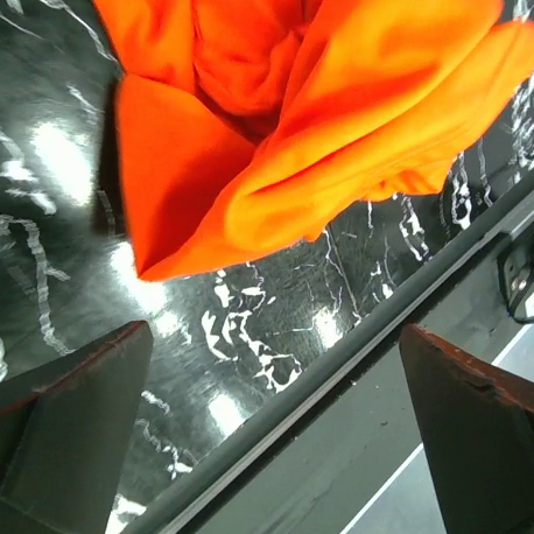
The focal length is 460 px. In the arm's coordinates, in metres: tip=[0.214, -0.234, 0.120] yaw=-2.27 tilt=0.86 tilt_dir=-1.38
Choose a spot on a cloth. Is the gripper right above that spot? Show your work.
Cloth: pixel (273, 110)
Spot straight below the gripper: (151, 271)
Offset right in the image ~ 0.042 m
Offset up in the image ~ 0.079 m
Image right, in the arm's axes = (cos(yaw), sin(yaw)) = (cos(-2.27), sin(-2.27)) = (-0.644, -0.765)
Image up, in the arm's axes = (-sin(yaw), cos(yaw)) = (0.765, -0.644)
Move = offset right * image right + offset up * image up = 0.042 * (-0.644, -0.765) + 0.079 * (0.765, -0.644) = (0.033, -0.083) m
Target = tip + move = (0.214, -0.234) + (0.033, -0.083) = (0.247, -0.317) m
Distance to move = sqrt(0.033**2 + (-0.083)**2) = 0.089 m
Lined up (within 0.02 m)? 0.089 >= 0.02, so no
